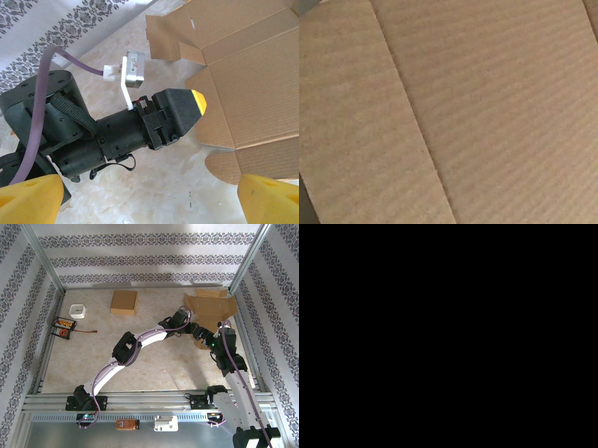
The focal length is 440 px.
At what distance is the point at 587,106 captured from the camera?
0.691ft

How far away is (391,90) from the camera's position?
129 mm

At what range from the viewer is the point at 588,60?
22.2 centimetres

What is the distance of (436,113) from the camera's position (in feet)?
0.46

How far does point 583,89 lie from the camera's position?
21.2 cm

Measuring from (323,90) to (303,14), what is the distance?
0.071ft

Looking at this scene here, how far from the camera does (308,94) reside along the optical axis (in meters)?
0.11

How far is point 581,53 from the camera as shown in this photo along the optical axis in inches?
8.59

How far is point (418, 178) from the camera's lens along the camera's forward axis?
0.13 metres

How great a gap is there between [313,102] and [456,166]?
5.2 centimetres

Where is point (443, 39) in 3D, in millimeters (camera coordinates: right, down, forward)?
(-2, -24, 148)

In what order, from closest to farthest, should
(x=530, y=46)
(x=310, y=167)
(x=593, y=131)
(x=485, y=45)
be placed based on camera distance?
1. (x=310, y=167)
2. (x=485, y=45)
3. (x=530, y=46)
4. (x=593, y=131)

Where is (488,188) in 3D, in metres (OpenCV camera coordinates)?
(0.013, 0.026, 0.149)

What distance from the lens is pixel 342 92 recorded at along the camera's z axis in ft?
0.38

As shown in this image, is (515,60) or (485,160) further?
(515,60)

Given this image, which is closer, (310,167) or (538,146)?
(310,167)

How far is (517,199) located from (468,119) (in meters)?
0.04

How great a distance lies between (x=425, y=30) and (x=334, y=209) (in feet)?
0.22

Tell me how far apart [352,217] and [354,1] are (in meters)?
0.06

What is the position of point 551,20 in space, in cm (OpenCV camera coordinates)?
(4.7, -4.2, 20.3)

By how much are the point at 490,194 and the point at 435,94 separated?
0.128ft

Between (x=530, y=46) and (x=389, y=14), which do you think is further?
(x=530, y=46)

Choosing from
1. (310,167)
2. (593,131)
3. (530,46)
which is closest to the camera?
(310,167)
